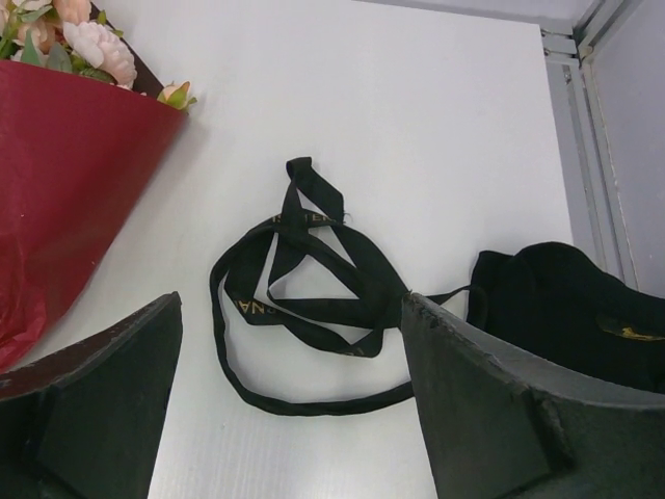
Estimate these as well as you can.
Lateral shift needed to align the end effector with the black ribbon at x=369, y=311? Roughly is fine.
6 cm to the right
Camera-to-black ribbon range? Roughly is fine.
34 cm
